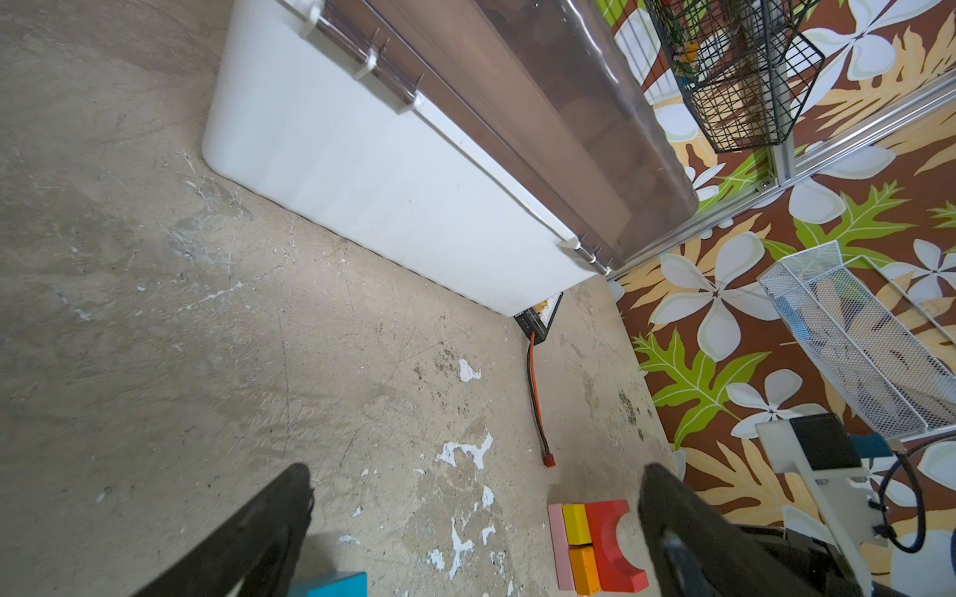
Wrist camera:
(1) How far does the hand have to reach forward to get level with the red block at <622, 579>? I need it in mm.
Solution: 83
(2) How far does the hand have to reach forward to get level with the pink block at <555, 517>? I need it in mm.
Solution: 129
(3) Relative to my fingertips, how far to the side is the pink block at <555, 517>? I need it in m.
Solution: right: 0.076
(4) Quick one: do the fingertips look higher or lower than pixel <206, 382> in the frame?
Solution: Lower
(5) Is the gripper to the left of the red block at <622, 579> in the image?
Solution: Yes
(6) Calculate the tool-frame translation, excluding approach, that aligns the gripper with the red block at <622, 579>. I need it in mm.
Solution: right: 120, down: 226
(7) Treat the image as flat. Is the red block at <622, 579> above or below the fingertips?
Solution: Below
